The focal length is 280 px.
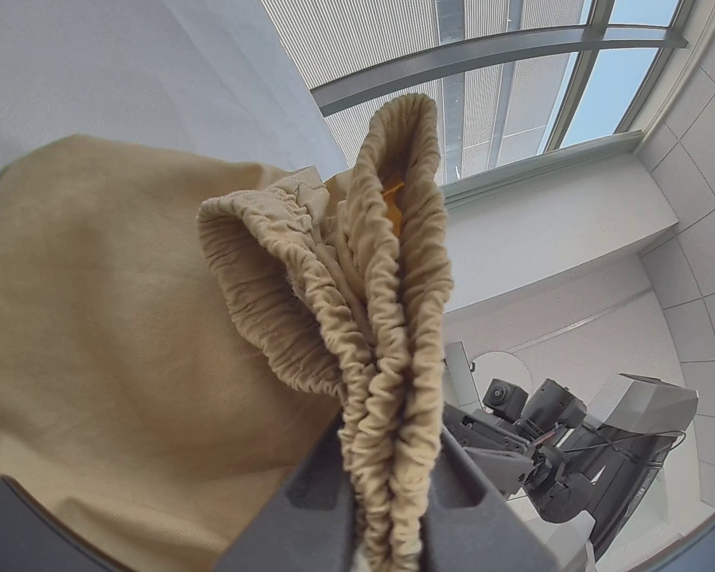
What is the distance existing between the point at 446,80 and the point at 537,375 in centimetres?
246.6

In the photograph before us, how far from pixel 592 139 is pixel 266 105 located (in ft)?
7.95

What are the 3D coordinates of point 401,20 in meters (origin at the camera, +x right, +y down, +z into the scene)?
(0.167, -1.107, 0.844)

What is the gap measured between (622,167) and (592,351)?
67.23 inches

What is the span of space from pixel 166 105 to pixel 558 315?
9.533 feet

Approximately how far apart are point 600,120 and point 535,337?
1.98 metres

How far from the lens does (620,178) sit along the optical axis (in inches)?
63.11

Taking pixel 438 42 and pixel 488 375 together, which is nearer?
pixel 438 42

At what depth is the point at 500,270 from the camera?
70.98 inches

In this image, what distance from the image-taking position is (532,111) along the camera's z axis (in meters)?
1.36

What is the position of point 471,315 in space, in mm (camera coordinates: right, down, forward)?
(953, 255, 2207)

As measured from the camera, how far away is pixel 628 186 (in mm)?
1577

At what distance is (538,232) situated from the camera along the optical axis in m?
1.75

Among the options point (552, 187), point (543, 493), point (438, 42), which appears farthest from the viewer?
point (552, 187)

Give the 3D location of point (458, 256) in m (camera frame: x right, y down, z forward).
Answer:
(0.710, -0.201, 1.875)

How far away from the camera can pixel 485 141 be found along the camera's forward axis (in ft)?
5.10

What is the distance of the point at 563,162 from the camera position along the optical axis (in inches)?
64.63

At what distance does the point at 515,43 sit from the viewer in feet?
2.93

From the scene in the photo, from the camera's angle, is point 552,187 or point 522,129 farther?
point 552,187

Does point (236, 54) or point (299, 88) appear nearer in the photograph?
point (236, 54)

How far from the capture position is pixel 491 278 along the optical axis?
181.8cm

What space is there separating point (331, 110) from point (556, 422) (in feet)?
4.39

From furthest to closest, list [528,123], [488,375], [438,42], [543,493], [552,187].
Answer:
1. [488,375]
2. [552,187]
3. [528,123]
4. [438,42]
5. [543,493]
